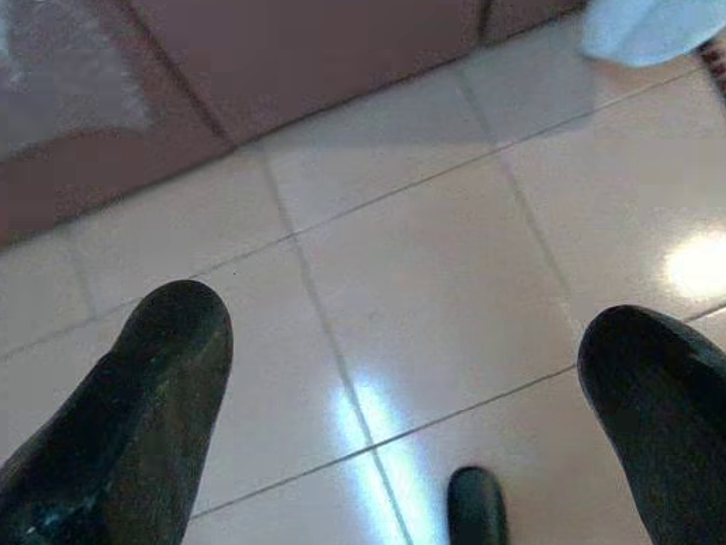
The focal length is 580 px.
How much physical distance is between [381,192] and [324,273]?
135 mm

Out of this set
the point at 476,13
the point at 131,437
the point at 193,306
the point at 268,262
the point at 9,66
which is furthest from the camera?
the point at 268,262

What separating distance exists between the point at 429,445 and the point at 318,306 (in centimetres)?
22.7

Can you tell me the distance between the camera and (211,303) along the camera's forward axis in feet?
0.315

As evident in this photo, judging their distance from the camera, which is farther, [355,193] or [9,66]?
[355,193]

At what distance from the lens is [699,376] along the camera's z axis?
0.240 ft

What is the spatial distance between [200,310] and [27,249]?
2.868 ft

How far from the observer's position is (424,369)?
0.716 m

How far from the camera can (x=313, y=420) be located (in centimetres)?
72.2

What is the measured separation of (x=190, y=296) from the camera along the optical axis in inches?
3.77

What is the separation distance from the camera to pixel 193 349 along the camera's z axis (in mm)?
82

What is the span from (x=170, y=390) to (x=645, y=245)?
746mm

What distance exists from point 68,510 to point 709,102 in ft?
2.846

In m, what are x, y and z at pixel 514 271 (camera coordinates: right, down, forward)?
(0.193, -0.001, 0.725)

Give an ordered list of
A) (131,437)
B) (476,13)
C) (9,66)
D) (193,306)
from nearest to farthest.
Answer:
1. (131,437)
2. (193,306)
3. (9,66)
4. (476,13)

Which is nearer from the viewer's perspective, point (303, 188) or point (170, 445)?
point (170, 445)

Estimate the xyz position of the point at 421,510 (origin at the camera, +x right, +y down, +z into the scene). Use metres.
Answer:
(0.071, 0.293, 0.685)

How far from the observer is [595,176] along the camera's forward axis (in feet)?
2.426

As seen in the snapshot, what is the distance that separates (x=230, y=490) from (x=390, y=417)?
0.746 ft

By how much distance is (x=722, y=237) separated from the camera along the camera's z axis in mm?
702

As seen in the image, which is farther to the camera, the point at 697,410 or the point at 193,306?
the point at 193,306

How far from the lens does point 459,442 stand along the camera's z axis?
0.693 meters

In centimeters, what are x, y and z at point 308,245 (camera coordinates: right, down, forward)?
(-7.4, -3.5, 77.1)
